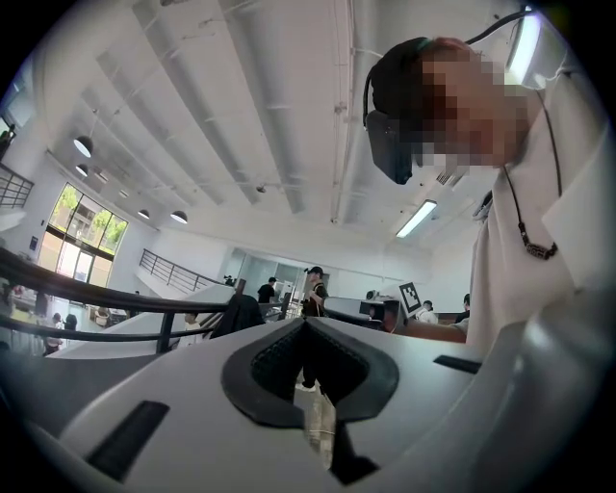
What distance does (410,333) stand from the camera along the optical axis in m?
0.213

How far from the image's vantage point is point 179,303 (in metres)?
0.570

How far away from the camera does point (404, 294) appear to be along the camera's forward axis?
0.245 meters

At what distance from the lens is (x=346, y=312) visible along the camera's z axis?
236mm

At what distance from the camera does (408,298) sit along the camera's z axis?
243 millimetres

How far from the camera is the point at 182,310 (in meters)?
0.575
